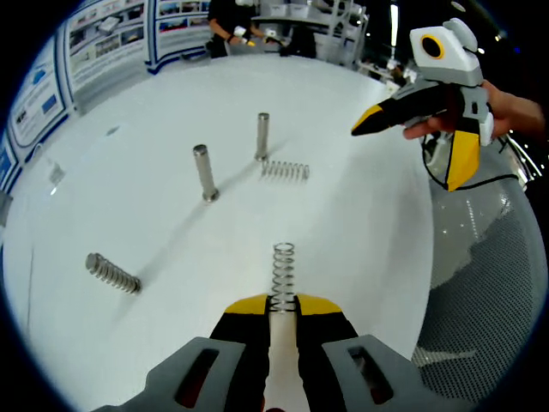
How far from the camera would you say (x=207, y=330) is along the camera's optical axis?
10.2 centimetres

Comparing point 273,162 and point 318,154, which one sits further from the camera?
point 318,154

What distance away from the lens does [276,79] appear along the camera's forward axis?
0.46m

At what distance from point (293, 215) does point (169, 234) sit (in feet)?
0.38

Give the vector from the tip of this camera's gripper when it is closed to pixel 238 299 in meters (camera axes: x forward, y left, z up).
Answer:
(0.004, 0.032, -0.006)

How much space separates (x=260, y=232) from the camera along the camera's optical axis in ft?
0.51

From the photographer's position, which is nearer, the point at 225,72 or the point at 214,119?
the point at 214,119

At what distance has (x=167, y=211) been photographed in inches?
6.06

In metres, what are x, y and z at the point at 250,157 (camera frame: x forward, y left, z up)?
(0.211, 0.033, 0.063)

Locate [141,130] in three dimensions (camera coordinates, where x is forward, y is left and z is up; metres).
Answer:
(0.239, 0.246, 0.143)

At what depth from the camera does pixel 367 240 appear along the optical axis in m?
0.16

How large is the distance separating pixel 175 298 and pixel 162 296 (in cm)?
1.2

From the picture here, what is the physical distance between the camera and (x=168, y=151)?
8.14 inches

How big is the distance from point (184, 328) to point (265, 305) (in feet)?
0.23

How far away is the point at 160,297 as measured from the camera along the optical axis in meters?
0.11

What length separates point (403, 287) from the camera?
0.13m

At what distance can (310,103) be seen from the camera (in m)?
0.35

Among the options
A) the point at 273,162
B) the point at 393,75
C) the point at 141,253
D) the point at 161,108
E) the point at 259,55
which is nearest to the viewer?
the point at 141,253

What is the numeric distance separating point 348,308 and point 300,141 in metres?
0.21

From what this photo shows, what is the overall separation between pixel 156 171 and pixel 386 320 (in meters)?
0.29

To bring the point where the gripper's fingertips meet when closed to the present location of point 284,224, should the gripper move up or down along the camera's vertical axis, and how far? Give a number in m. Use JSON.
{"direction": "up", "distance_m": 0.046}

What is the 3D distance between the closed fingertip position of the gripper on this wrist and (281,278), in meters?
0.02

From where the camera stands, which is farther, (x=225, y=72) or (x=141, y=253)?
(x=225, y=72)

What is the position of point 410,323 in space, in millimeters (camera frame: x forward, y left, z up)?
(110, -123, -105)

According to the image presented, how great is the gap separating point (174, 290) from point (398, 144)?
1.403ft

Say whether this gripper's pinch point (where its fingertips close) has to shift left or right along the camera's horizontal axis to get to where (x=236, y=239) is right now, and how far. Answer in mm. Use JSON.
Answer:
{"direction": "left", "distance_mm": 38}

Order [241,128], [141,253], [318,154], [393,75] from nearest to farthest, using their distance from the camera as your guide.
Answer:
[141,253], [318,154], [241,128], [393,75]
